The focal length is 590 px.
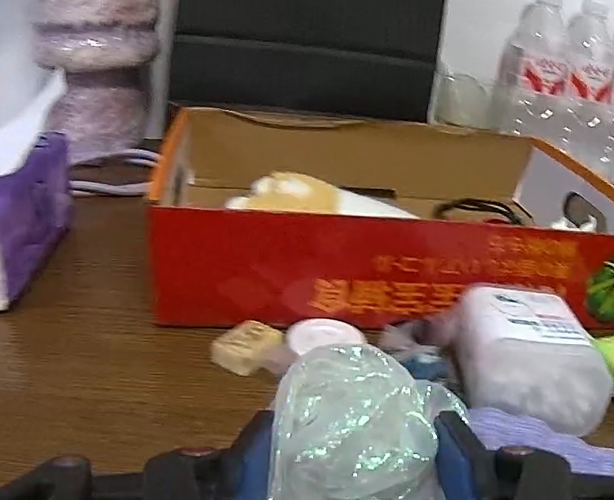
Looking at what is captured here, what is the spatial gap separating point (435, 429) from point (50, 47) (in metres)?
0.540

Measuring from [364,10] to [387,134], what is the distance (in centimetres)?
12.7

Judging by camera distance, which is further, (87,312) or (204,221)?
(87,312)

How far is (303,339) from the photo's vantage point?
0.311m

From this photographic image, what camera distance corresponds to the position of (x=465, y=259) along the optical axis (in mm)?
321

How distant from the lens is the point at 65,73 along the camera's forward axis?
0.547m

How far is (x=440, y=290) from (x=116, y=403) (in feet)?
0.611

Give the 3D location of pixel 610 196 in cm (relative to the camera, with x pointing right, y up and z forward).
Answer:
(23.7, 4.5, 42.0)

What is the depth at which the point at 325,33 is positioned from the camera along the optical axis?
21.32 inches

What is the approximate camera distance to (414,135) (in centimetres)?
52.6

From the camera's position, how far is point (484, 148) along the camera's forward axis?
1.762 ft

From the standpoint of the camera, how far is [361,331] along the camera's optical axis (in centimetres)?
33.7

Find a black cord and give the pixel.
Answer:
(476,206)

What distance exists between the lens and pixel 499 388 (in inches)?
9.90

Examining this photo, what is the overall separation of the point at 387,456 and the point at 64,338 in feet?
0.765

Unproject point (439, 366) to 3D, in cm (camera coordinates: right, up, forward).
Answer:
(6.5, -5.7, 28.0)

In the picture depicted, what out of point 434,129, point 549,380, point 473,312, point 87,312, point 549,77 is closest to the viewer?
point 549,380

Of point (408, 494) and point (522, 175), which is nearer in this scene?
point (408, 494)

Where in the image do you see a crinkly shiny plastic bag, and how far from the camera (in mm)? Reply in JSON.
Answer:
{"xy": [353, 462], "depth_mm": 130}
